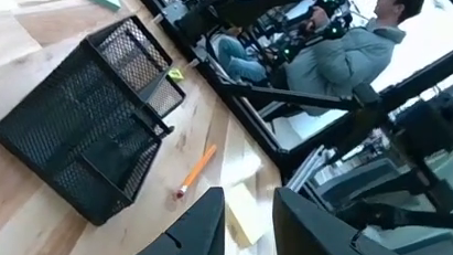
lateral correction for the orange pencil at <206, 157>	left
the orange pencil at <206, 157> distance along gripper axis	37.9 centimetres
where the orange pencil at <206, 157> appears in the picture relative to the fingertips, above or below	above
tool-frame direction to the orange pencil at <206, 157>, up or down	down
